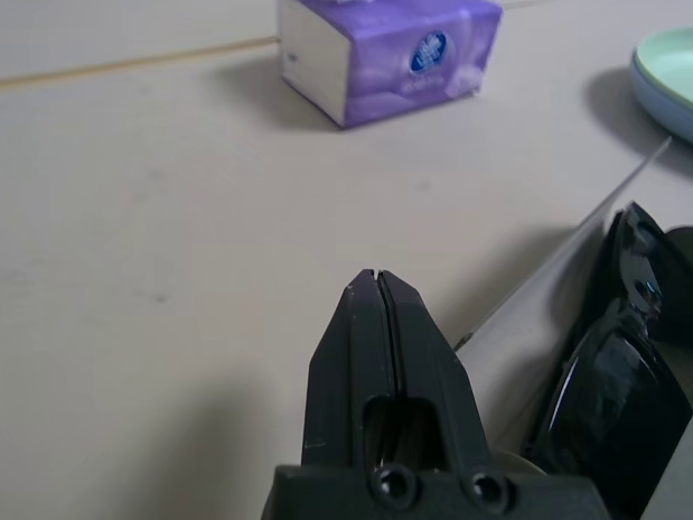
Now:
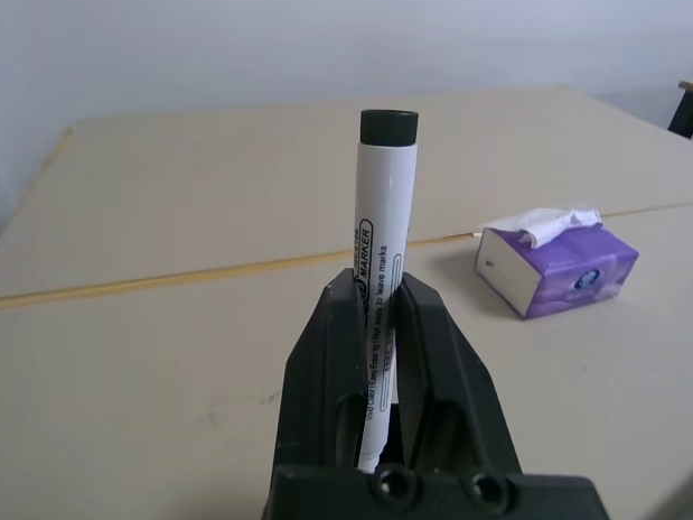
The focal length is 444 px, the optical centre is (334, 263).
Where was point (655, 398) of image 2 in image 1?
[524, 211]
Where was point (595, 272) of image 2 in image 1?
[438, 40]
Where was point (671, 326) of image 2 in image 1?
[547, 121]
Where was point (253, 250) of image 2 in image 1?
out of view
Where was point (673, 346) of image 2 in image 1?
[549, 144]
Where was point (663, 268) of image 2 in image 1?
[539, 59]
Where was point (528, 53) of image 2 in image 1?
out of view
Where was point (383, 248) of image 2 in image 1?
out of view
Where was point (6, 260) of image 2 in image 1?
out of view
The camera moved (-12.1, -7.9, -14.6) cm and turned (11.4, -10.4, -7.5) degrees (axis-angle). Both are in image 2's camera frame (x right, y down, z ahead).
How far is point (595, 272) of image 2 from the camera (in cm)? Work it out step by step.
Match in image 1: (438, 40)
Lens distortion: small
With the camera's turn undone = (438, 40) rotated by (-11.4, 10.4, 7.5) degrees = (539, 151)
Parallax in y = 151 − 272 = -121 px
Pixels from centre = 151 − 263 = -112 px
Depth = (focal length × move down − pixels from centre × move ahead) ÷ parallax = (444 × (-7.9) − (-112) × (-14.6)) ÷ (-121) = (-3507.6 − 1635.2) ÷ (-121) = -5142.8 ÷ (-121) = 42.5 cm
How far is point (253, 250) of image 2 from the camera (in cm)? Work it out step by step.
Match in image 1: out of view, so can't triangulate
Depth by eye ≈ 52.5 cm
